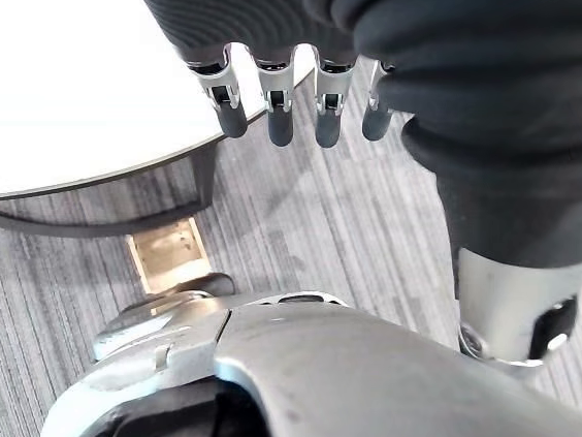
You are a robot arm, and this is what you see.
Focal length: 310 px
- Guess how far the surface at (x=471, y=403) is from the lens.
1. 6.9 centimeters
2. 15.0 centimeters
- 1.
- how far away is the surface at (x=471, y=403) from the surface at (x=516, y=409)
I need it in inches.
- 0.4 inches
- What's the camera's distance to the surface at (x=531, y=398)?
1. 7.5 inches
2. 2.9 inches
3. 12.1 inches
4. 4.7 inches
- 2.
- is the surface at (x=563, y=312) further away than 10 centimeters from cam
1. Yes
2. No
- 2.
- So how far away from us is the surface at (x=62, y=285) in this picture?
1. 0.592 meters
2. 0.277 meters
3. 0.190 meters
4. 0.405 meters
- 1.
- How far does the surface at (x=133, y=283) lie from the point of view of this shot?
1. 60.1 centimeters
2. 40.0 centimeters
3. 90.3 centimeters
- 1.
